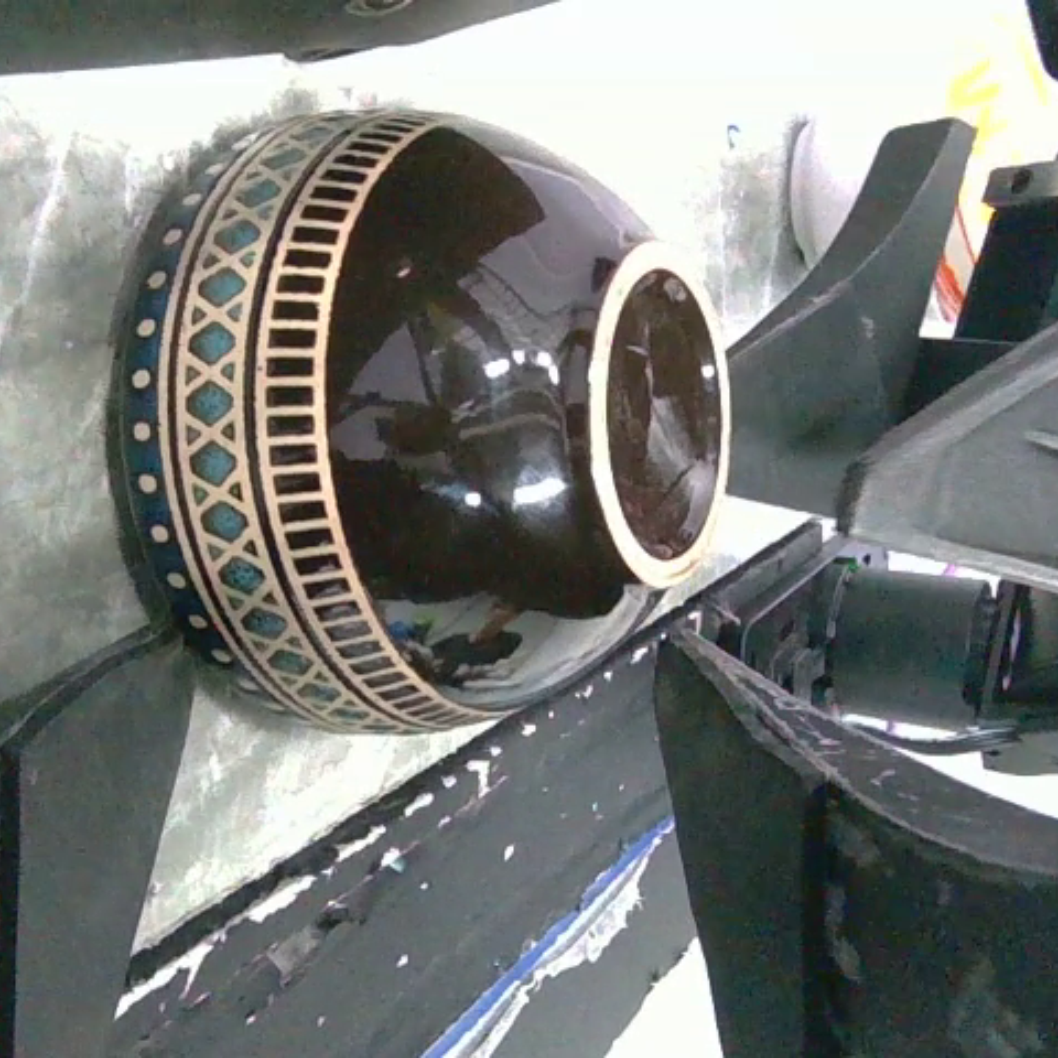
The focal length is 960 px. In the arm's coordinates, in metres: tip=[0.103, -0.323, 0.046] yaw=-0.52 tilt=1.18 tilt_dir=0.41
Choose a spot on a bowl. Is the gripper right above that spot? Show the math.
Bowl: pixel (411, 419)
Going straight down, the gripper lands at: (419, 646)
Offset right in the image ≈ -0.019 m
Offset up in the image ≈ 0.034 m
Image right, in the arm's axes = (cos(yaw), sin(yaw)) = (cos(-0.52), sin(-0.52)) = (0.868, -0.497)
Image up, in the arm's axes = (-sin(yaw), cos(yaw)) = (0.497, 0.868)
Move = offset right × image right + offset up × image up = -0.019 × (0.868, -0.497) + 0.034 × (0.497, 0.868) = (0.000, 0.039) m
Goal = tip + move = (0.103, -0.323) + (0.000, 0.039) = (0.103, -0.284) m
Length of the move = √(0.000² + 0.039²) = 0.039 m
Lined up (within 0.02 m)? 0.039 ≥ 0.02, so no
